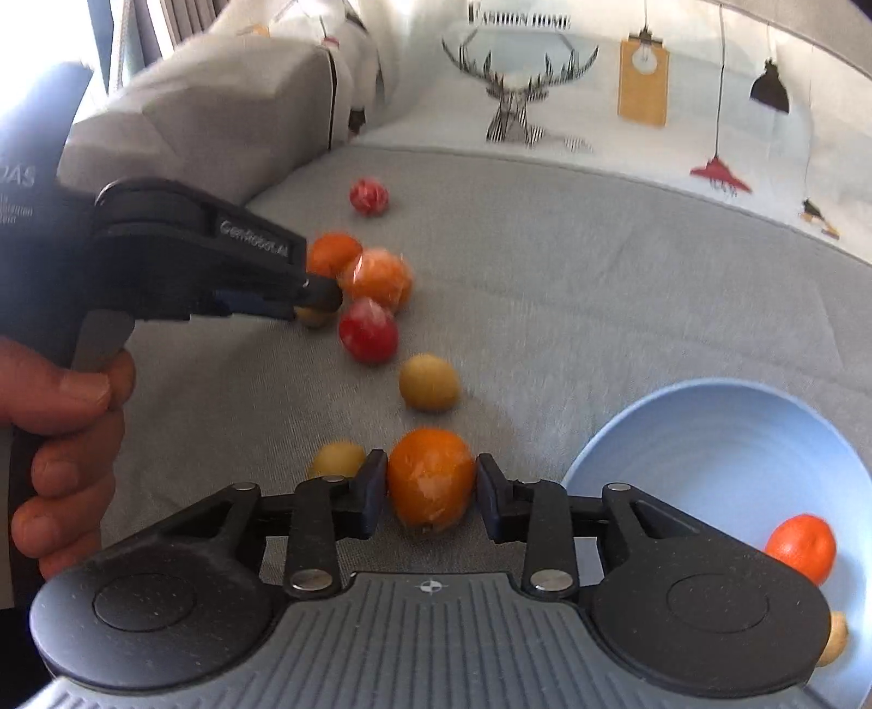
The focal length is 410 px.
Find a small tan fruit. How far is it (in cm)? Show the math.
Location: (428, 380)
Opposite edges: (399, 383), (460, 383)
Size in pixels = 460 - 399 = 61 px
Real size ≈ 2.9 cm
Depth = focal length · real size / size in pixels = 410 · 2.9 / 61 = 19.5 cm
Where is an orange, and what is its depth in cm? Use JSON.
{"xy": [431, 466], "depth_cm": 12.6}
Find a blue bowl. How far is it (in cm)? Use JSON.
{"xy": [740, 456], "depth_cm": 15.3}
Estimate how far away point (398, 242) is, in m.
0.29
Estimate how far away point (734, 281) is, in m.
0.24
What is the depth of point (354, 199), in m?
0.31
